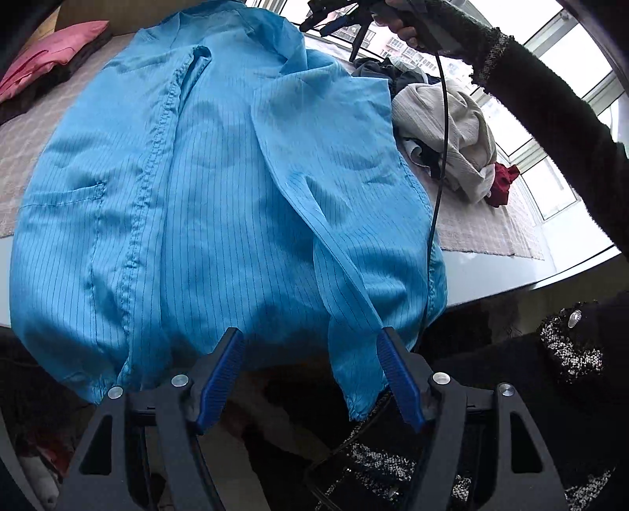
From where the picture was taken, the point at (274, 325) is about 15.2 cm away.
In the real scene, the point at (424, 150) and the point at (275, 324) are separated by 32.0 cm, point to point.
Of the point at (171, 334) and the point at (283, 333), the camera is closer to the point at (171, 334).
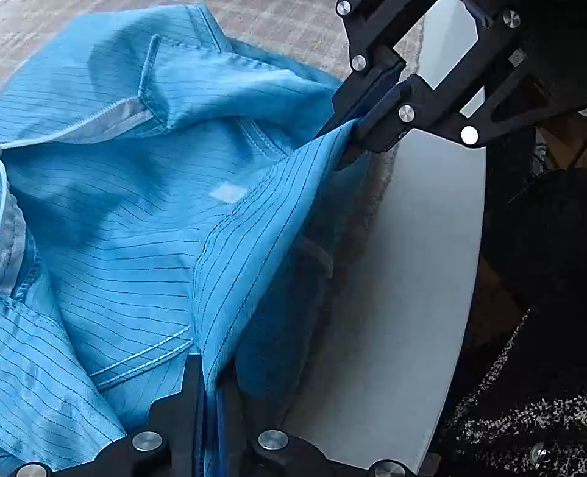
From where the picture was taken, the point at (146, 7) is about 32.9 cm away.
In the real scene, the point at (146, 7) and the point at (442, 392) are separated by 43.6 cm, point to point.
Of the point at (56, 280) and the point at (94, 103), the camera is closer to the point at (56, 280).
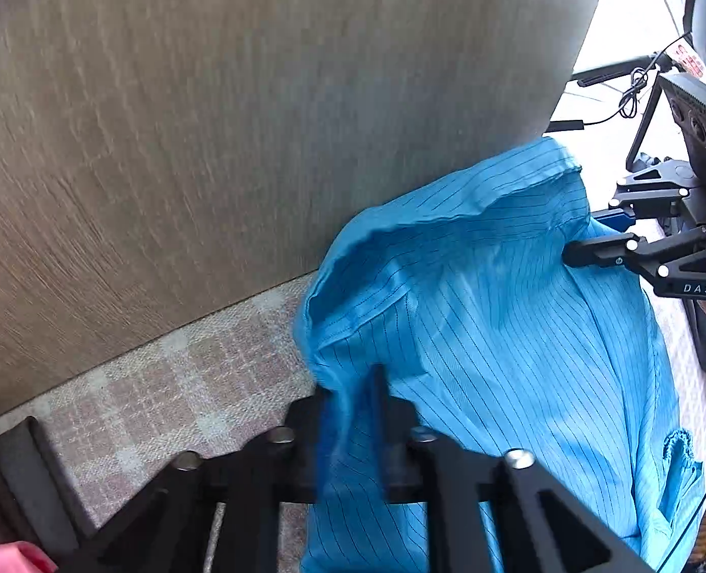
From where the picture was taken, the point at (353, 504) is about 9.4 cm away.
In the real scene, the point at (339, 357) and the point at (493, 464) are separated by 6.5 cm, point to point.
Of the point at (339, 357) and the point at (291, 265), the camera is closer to the point at (339, 357).
